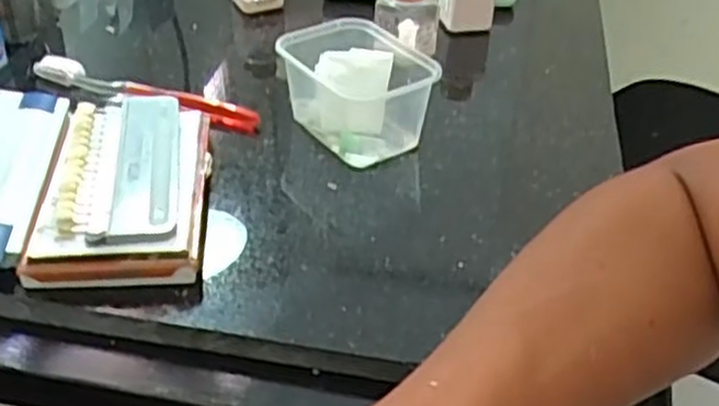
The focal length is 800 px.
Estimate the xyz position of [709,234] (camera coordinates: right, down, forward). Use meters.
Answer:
(0.162, 0.014, 0.376)

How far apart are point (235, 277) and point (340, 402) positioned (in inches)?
3.59

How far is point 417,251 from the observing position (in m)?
0.47

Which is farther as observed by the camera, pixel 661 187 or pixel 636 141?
pixel 636 141

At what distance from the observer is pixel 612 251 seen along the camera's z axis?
371 millimetres

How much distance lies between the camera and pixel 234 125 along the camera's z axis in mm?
582

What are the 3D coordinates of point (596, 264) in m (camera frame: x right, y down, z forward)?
(0.107, 0.028, 0.366)

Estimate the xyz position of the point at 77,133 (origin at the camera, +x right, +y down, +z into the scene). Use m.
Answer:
(-0.182, -0.045, 0.510)

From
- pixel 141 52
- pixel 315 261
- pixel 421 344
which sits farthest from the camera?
pixel 141 52

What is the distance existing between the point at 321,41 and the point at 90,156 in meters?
0.19

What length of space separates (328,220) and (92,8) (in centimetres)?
49.4

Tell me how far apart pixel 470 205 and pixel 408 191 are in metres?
0.04

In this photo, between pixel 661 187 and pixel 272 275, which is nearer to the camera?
pixel 661 187

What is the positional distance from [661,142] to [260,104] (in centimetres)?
88.9

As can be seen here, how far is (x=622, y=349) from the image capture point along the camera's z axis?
1.131ft

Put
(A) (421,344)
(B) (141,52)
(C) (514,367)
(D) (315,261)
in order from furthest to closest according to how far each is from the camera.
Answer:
1. (B) (141,52)
2. (D) (315,261)
3. (A) (421,344)
4. (C) (514,367)

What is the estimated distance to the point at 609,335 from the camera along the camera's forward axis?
34.2 centimetres

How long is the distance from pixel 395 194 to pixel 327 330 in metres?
0.13

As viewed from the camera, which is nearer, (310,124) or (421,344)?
(421,344)

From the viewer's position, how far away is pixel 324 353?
41.2cm

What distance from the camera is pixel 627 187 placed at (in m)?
0.40

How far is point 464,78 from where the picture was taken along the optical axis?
77.9 centimetres

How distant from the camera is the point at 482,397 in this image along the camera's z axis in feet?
1.01
